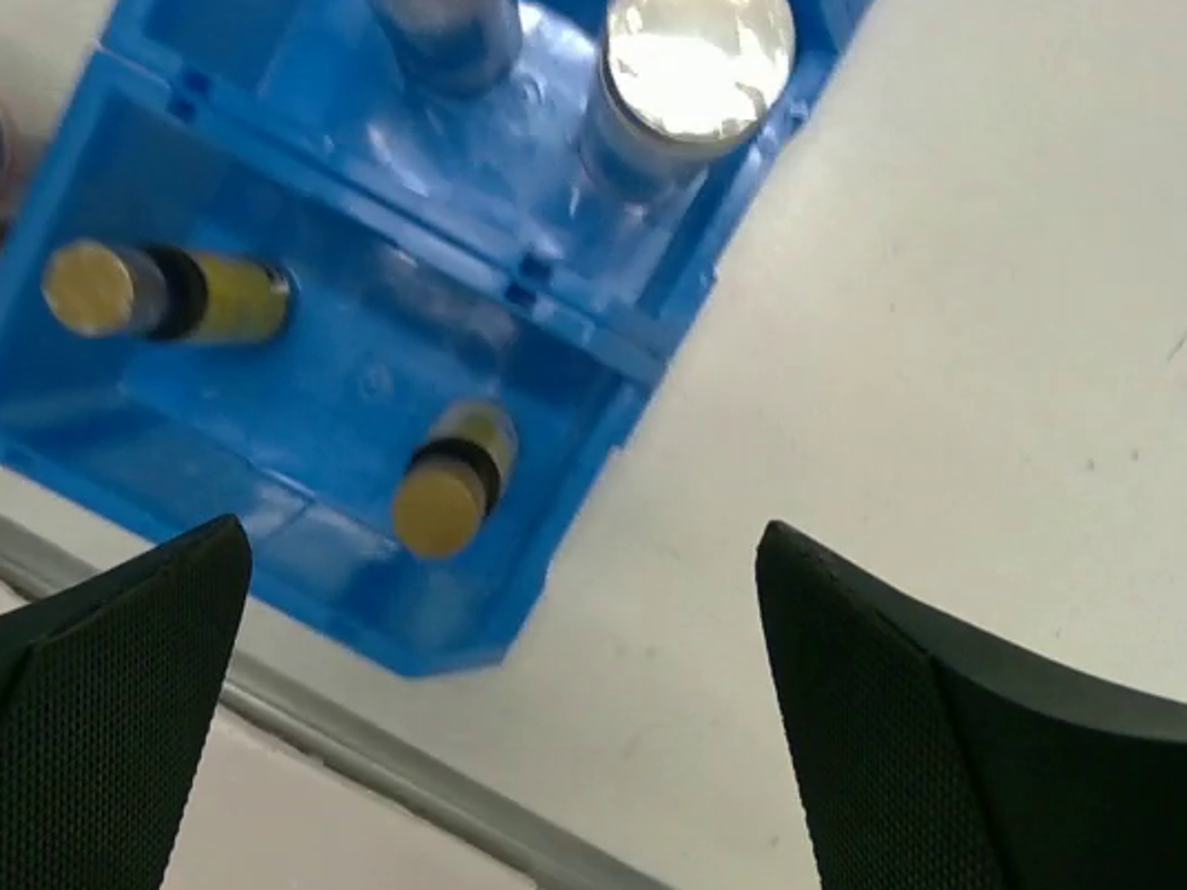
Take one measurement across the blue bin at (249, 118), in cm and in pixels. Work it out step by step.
True size ≈ 24.0 cm
Opposite edges: (120, 0), (697, 307)
Size in the image = √((697 − 120)² + (307 − 0)²) = 654 px
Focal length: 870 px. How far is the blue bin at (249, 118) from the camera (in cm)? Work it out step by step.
Distance = focal length × true size / size in the image = 870 × 24.0 / 654 = 31.9 cm
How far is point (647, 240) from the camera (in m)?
0.408
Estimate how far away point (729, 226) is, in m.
0.359
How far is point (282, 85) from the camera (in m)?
0.401
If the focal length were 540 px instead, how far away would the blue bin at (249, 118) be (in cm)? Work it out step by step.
Distance = focal length × true size / size in the image = 540 × 24.0 / 654 = 19.8 cm
